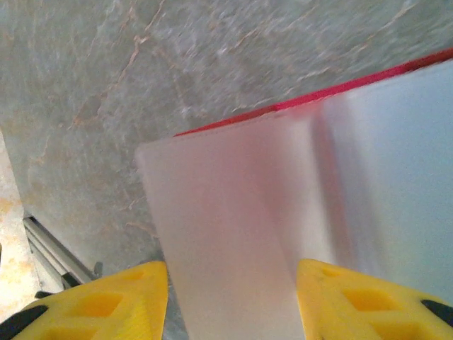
How far is the fingertip position from the pale credit card located at (220, 234)?
5.4cm.
